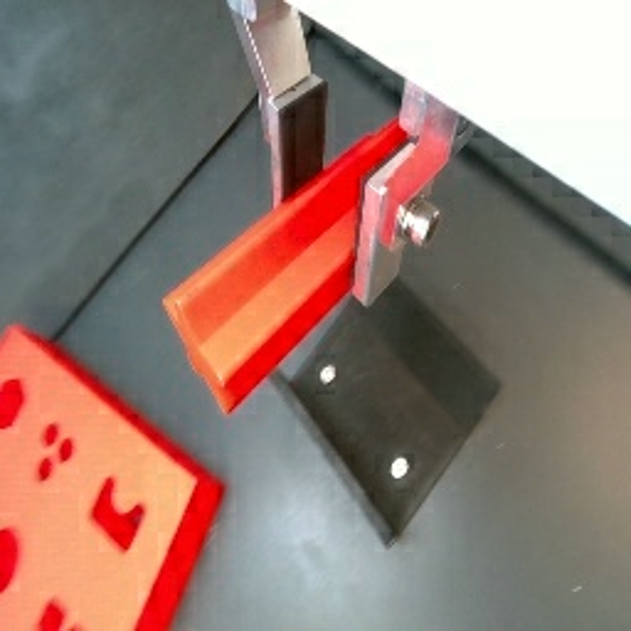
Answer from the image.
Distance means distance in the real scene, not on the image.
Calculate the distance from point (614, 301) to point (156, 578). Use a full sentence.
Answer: Measured point to point, point (614, 301) and point (156, 578) are 357 mm apart.
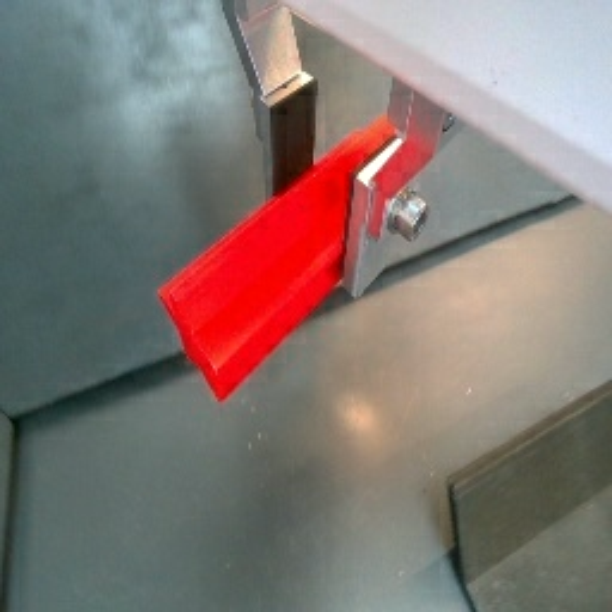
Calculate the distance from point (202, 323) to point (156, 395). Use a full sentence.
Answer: Measured point to point, point (202, 323) and point (156, 395) are 134 mm apart.
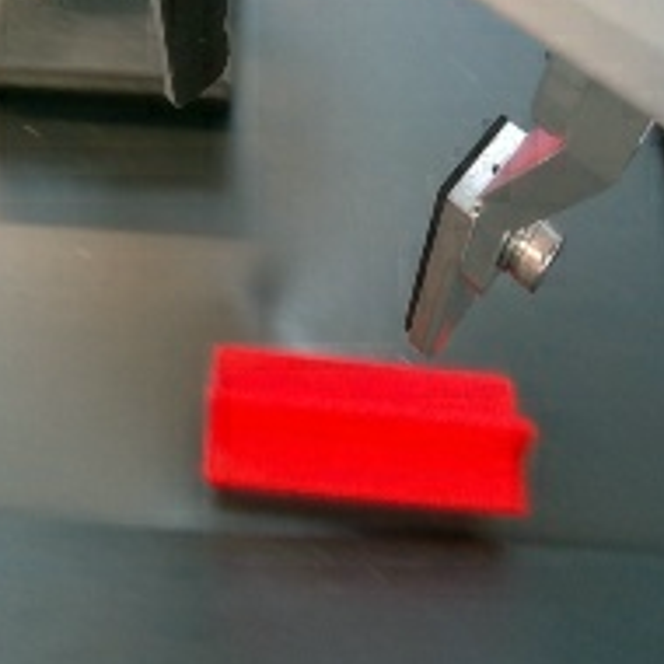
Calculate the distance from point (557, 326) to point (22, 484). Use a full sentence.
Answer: Measured point to point, point (557, 326) and point (22, 484) are 207 mm apart.
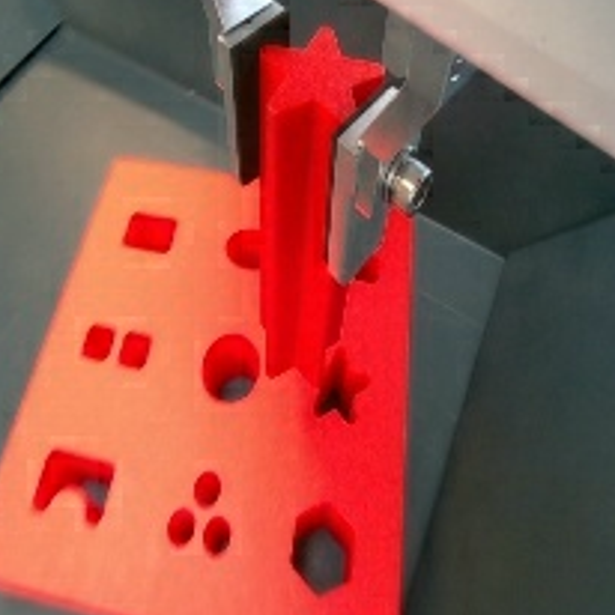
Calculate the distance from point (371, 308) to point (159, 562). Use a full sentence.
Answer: Measured point to point, point (371, 308) and point (159, 562) are 170 mm apart.
